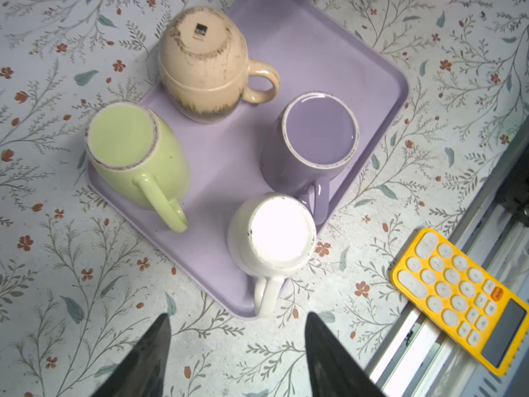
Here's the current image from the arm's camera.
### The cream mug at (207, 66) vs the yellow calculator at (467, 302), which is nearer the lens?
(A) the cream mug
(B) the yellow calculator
(A) the cream mug

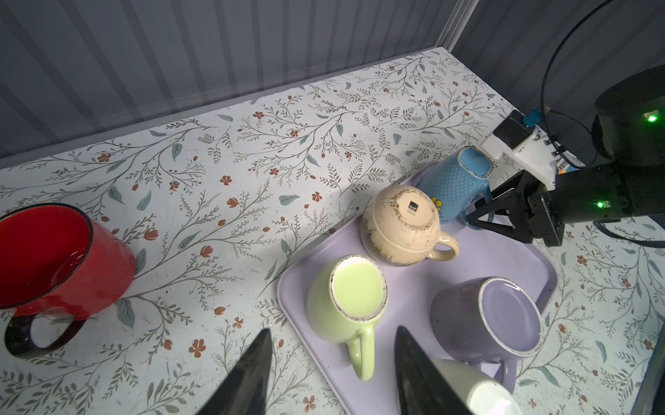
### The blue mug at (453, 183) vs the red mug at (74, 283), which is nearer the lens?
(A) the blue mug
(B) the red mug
(B) the red mug

